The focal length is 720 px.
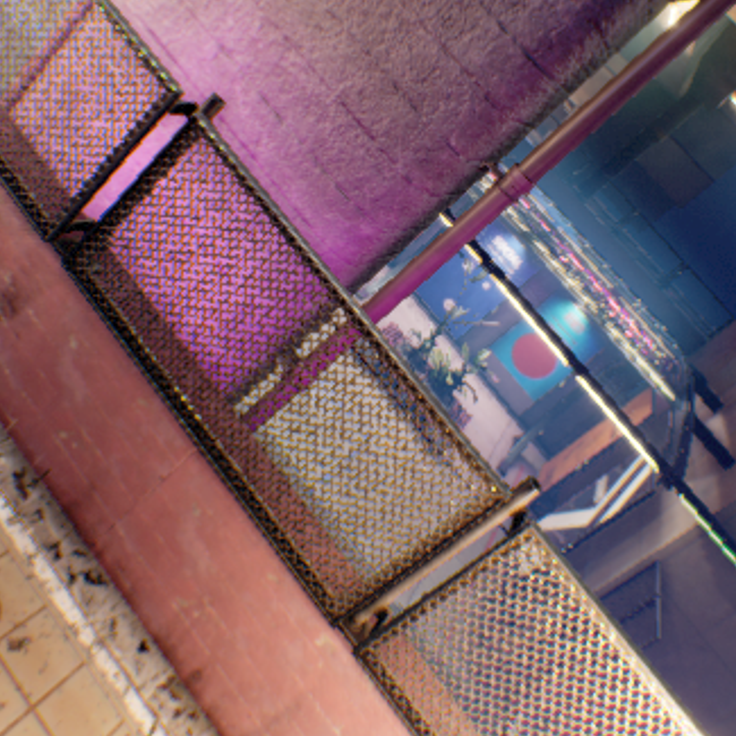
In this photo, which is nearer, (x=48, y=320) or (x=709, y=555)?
(x=48, y=320)

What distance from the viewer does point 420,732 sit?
3.90 meters

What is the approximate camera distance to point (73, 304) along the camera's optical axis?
4122 millimetres

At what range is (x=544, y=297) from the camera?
2602 cm

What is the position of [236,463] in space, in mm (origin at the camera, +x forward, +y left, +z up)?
(3970, 663, -446)

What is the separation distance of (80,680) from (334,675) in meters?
1.27

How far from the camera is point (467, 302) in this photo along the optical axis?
2700 cm

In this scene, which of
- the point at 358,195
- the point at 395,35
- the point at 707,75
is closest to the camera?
the point at 395,35

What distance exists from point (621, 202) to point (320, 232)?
49752 millimetres

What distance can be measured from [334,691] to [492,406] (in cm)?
2329

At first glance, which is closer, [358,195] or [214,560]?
[214,560]

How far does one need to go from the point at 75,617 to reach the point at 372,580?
64.8 inches

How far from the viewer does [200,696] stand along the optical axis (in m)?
4.44

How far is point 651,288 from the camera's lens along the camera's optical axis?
24.6m

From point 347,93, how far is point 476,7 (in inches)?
42.5

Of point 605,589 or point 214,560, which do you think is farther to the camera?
point 605,589

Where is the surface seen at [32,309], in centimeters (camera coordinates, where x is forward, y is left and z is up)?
(424, 188, 38)

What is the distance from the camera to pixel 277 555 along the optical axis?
405 cm

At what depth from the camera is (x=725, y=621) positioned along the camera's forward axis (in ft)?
47.9

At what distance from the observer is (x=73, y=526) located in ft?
14.7

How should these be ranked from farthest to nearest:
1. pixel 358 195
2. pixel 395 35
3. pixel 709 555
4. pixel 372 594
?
pixel 709 555 → pixel 358 195 → pixel 395 35 → pixel 372 594

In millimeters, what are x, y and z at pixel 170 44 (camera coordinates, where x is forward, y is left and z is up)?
(5316, 1513, 2510)

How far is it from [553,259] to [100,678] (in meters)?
13.0
